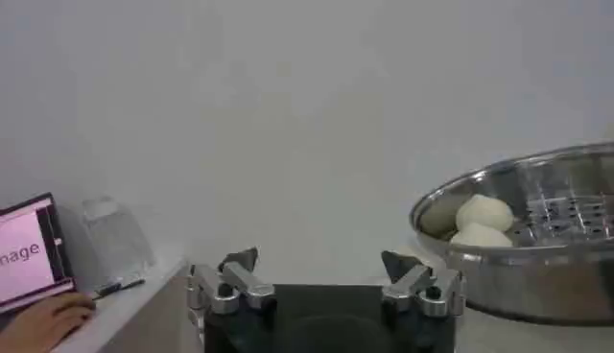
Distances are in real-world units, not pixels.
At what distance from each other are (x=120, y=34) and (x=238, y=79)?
280 millimetres

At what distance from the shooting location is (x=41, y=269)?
749 millimetres

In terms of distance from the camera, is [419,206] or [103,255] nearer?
[419,206]

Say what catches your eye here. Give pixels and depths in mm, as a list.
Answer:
- laptop (34, 264): 753 mm
- pot (537, 277): 265 mm

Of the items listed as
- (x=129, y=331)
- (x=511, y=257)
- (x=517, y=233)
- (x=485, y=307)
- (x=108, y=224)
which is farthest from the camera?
(x=108, y=224)

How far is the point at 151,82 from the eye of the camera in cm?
70.8

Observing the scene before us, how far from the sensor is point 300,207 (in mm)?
740

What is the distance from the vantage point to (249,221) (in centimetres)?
75.6

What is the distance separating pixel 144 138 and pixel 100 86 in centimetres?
15.1

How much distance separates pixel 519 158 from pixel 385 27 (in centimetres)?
36.0

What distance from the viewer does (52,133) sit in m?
0.751

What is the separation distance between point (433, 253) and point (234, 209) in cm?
50.6

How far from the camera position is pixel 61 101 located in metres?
0.734

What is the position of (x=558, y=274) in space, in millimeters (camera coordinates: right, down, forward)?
(207, 80, 256)

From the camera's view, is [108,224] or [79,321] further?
[108,224]

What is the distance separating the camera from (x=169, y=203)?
76.3cm

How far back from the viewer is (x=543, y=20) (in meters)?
0.612

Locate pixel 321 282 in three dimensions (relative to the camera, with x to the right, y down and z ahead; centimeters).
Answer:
(4.1, 25.8, 77.3)
